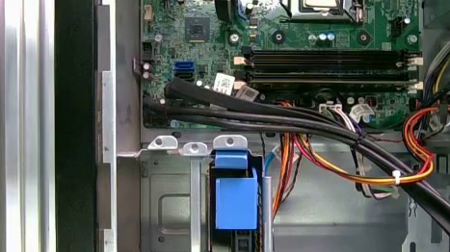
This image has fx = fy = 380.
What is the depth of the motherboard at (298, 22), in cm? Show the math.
Actual size ≈ 24.3 cm
Endpoints: (143, 22), (418, 22)
Size in the image = 418 - 143 = 275 px
Depth = focal length * actual size / size in the image = 380 * 24.3 / 275 = 33.6 cm
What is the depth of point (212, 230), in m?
0.197
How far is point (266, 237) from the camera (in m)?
0.204
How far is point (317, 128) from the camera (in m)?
0.270
